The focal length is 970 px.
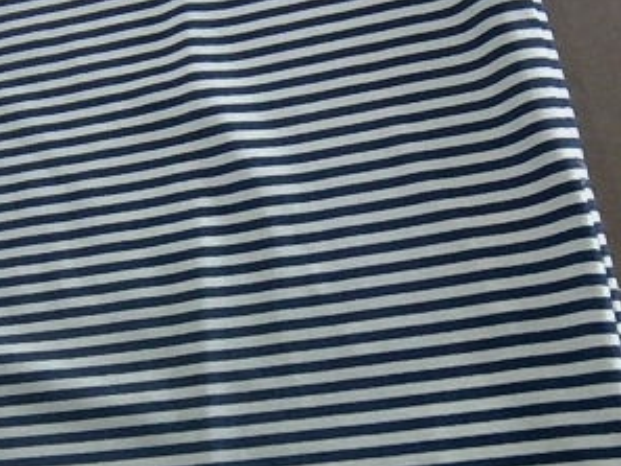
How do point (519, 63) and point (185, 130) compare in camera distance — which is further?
point (185, 130)

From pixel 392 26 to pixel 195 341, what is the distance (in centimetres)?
11.1

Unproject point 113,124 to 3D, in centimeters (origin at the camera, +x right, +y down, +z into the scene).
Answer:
(-6.2, -3.4, 31.5)

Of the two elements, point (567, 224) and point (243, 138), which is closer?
point (567, 224)

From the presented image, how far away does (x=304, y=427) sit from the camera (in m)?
0.264

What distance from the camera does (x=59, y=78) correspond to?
328mm

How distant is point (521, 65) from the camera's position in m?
0.271

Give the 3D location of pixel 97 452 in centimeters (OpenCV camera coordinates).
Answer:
(-6.1, 6.3, 28.2)

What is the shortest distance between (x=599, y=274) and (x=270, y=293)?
0.093 m

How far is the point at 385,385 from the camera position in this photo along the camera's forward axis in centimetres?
26.1

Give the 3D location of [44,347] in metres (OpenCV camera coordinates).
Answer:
(-0.080, 0.035, 0.297)

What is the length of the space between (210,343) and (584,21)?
143mm

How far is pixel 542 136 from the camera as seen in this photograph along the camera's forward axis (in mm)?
263

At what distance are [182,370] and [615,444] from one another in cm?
12.3

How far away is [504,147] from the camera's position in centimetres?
27.1

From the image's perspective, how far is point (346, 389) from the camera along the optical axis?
10.38 inches

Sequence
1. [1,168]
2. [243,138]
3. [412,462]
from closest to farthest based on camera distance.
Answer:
1. [412,462]
2. [243,138]
3. [1,168]

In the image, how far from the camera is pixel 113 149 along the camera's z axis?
313 mm

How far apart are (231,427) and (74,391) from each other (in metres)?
0.051

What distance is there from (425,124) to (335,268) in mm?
50

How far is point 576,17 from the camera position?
0.280 metres

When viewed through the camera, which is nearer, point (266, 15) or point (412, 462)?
point (412, 462)

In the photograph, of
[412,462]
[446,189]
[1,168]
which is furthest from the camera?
[1,168]
